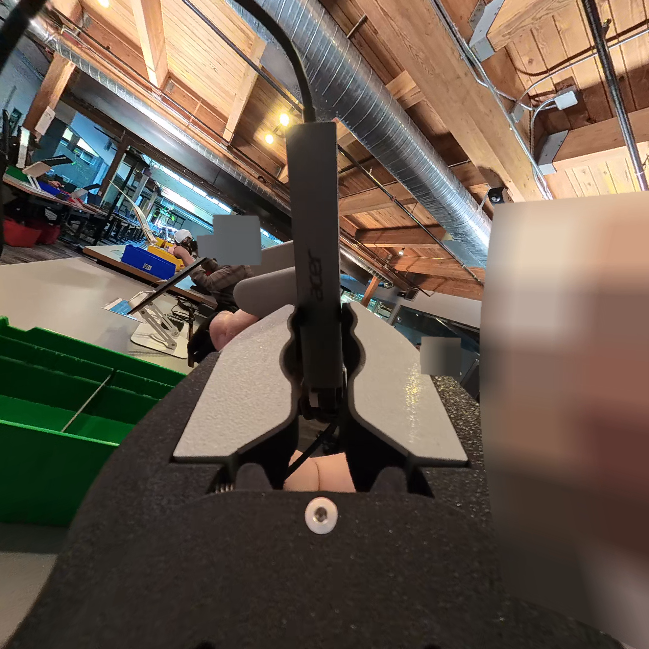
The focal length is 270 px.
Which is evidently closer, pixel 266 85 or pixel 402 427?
pixel 402 427

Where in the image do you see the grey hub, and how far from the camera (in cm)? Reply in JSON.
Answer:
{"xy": [316, 224], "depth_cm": 11.9}

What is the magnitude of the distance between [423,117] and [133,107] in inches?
205.10

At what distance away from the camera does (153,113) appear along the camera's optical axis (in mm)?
4630

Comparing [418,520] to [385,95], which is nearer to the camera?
[418,520]

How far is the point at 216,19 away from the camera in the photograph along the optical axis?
124.53 inches

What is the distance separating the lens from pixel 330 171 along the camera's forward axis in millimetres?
111

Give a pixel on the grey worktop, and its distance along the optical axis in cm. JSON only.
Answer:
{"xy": [59, 291], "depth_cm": 89.4}

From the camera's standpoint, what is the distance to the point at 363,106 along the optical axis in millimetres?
2169

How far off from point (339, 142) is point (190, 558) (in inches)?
169.34

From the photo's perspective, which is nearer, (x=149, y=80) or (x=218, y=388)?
(x=218, y=388)

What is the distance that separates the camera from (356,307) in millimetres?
121

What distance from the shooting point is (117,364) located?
42.1cm

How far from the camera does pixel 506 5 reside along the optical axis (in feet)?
5.776

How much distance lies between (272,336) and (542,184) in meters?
3.533

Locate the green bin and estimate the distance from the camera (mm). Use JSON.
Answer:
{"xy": [52, 404], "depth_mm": 392}

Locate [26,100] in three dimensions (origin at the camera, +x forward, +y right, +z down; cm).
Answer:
(472.1, -516.6, -387.7)

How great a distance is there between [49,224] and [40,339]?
5.289 meters

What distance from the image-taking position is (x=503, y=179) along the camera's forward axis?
100.47 inches

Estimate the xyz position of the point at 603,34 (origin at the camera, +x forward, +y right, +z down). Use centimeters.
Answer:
(143.9, 147.5, -153.4)
